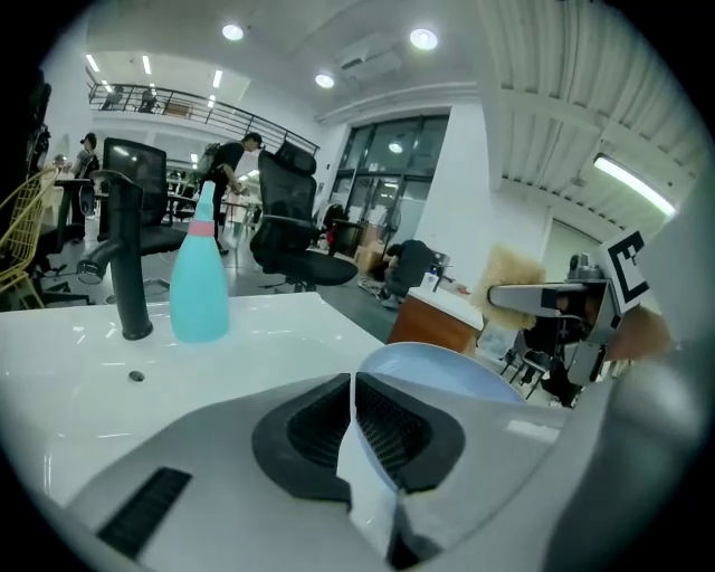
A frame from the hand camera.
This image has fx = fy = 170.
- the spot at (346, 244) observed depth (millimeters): 4537
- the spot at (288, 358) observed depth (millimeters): 217
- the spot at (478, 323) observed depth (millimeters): 659
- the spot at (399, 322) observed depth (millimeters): 905
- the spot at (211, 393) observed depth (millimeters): 129
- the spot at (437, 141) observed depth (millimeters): 2850
